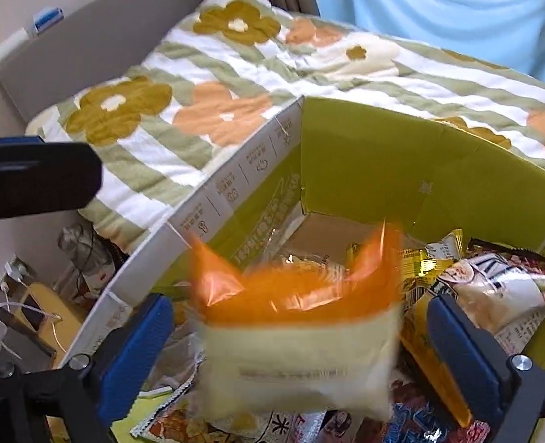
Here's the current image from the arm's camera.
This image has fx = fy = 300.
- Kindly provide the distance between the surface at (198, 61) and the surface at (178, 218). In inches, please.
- Close to 32.1 in.
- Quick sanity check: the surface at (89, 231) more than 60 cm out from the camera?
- Yep
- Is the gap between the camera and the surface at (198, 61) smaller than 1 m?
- Yep
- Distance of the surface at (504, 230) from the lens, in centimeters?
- It's about 18.6 cm away.
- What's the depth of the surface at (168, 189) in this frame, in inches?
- I'd estimate 24.8 in.
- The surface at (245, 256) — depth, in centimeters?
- It's about 24.2 cm away.
